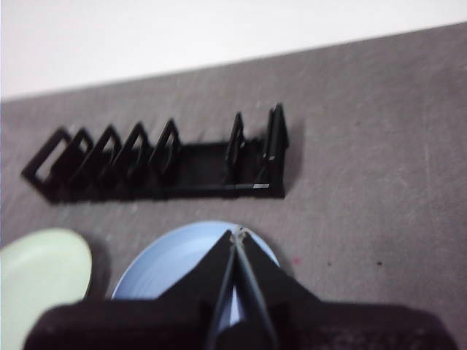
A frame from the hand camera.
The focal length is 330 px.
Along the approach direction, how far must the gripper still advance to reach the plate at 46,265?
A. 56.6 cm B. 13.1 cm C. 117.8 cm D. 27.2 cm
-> D
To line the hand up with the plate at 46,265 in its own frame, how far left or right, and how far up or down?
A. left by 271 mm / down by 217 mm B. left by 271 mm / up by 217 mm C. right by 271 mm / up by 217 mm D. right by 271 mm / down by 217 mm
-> A
